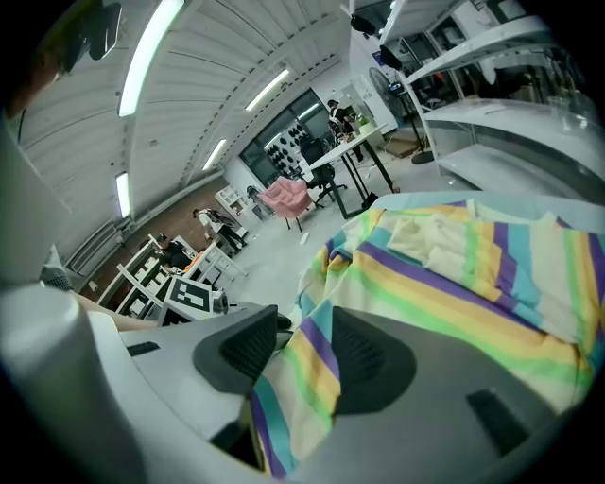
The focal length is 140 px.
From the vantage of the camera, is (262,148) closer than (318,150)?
No

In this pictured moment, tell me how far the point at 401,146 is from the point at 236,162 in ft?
17.28

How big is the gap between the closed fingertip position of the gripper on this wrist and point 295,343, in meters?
0.12

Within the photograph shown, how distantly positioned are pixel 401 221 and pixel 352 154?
4442 millimetres

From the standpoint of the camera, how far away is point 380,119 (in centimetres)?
285.1

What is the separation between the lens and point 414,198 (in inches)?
11.19

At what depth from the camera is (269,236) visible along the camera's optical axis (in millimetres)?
3147

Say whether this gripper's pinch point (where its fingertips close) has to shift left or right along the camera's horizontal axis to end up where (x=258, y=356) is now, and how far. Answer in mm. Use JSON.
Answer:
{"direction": "left", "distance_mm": 20}

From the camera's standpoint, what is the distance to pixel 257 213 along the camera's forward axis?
5.24 metres

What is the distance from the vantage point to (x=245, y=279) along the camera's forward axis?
233.0 cm

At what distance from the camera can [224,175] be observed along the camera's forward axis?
513.3 centimetres

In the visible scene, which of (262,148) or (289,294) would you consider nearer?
(289,294)

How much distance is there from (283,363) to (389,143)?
3.96 meters

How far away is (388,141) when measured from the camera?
285.2 cm

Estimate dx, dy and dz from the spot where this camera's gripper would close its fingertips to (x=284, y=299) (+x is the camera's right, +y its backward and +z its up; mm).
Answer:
(-185, -1252, -556)

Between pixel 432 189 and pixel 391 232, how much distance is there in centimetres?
149.4

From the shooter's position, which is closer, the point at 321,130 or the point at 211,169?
the point at 321,130

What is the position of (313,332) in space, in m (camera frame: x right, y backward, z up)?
(0.014, -0.180, -0.132)

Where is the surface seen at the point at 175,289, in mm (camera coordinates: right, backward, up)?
(-165, -142, -66)

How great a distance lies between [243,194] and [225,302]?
6002 millimetres

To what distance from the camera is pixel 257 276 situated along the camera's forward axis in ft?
6.91

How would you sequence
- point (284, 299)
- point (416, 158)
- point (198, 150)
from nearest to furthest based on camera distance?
point (284, 299) → point (416, 158) → point (198, 150)

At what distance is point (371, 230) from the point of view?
0.26m

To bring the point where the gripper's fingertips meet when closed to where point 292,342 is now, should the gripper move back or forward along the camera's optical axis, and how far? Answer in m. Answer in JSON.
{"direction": "forward", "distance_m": 0.078}

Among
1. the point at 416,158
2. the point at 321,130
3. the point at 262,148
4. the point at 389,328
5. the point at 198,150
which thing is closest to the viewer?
the point at 389,328

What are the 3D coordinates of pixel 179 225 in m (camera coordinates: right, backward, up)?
(-3.787, -3.557, 0.392)

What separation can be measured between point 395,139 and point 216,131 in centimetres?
413.9
